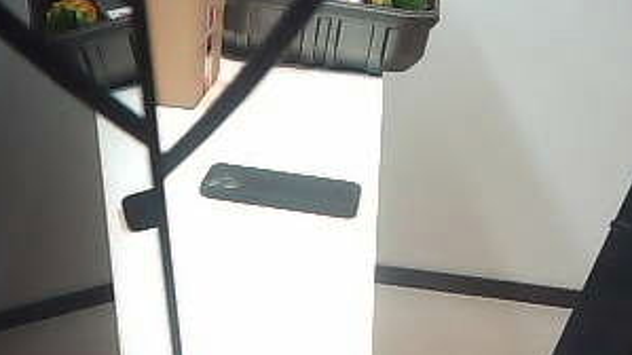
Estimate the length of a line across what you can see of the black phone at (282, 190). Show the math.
Real size ≈ 16.3 cm
Edge pixels: (204, 179), (359, 201)
Size in pixels = √((359 - 204)² + (201 - 179)²) = 157 px
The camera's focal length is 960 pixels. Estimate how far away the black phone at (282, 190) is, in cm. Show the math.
Distance = focal length · real size / size in pixels = 960 · 16.3 / 157 = 99.7 cm
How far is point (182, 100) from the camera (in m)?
1.245
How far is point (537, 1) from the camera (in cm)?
199.6
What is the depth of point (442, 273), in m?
2.324
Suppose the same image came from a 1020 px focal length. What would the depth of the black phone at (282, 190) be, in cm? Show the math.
Distance = focal length · real size / size in pixels = 1020 · 16.3 / 157 = 105.9 cm
